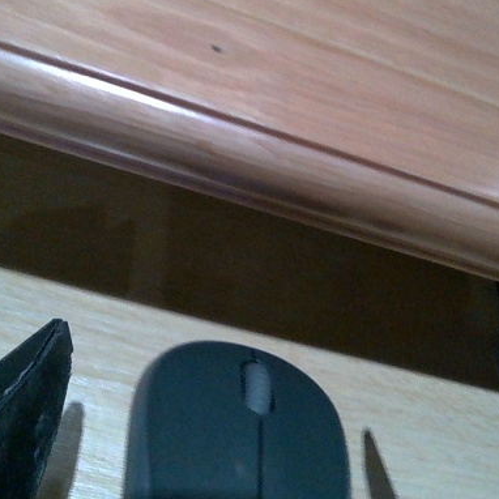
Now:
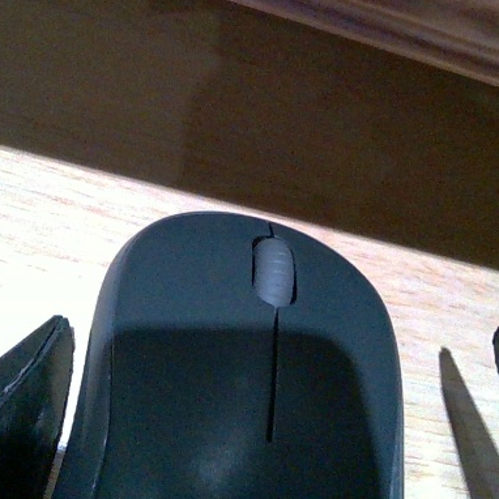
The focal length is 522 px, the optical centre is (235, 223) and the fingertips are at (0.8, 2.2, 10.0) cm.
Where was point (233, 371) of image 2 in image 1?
[231, 461]
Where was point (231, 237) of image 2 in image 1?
[225, 362]
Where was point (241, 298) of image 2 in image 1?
[235, 409]
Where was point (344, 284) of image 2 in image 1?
[308, 396]
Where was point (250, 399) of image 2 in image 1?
[243, 480]
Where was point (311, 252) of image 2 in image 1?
[284, 372]
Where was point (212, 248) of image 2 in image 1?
[213, 372]
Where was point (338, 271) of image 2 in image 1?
[304, 386]
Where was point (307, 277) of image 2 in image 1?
[282, 392]
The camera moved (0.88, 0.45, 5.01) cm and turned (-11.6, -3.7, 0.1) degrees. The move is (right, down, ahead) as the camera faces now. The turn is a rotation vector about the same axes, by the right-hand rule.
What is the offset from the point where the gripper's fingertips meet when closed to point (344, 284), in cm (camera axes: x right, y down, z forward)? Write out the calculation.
Same point in image 1: (308, 396)
Lens distortion: small
Without the rotation = (308, 396) rotated by (11.6, 3.7, -0.1) degrees = (339, 286)
Shift in x = 339 - 344 = -5 px, too small to triangulate
Depth by eye ≈ 10.4 cm
Right of the camera = (x - centre x) · depth / focal length = (344 - 235) · 10.4 / 522 = 2.2 cm
Down from the camera = (y - centre y) · depth / focal length = (284 - 223) · 10.4 / 522 = 1.2 cm
Offset = (right, down, depth) - fingertips = (2.2, 1.2, 10.4) - (0.8, 2.2, 10.0) = (1.4, -1.0, 0.4) cm
Would closing now pinch that exact spot? maybe
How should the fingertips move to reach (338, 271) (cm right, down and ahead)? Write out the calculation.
Same point in image 1: (304, 386)
Lens distortion: small
Without the rotation = (304, 386) rotated by (11.6, 3.7, -0.1) degrees = (335, 276)
Shift in y = 276 - 271 = 5 px, too small to triangulate
Depth by eye ≈ 10.7 cm
Right of the camera = (x - centre x) · depth / focal length = (338 - 235) · 10.7 / 522 = 2.1 cm
Down from the camera = (y - centre y) · depth / focal length = (271 - 223) · 10.7 / 522 = 1.0 cm
Offset = (right, down, depth) - fingertips = (2.1, 1.0, 10.7) - (0.8, 2.2, 10.0) = (1.3, -1.2, 0.7) cm
Would closing now pinch that exact spot? maybe
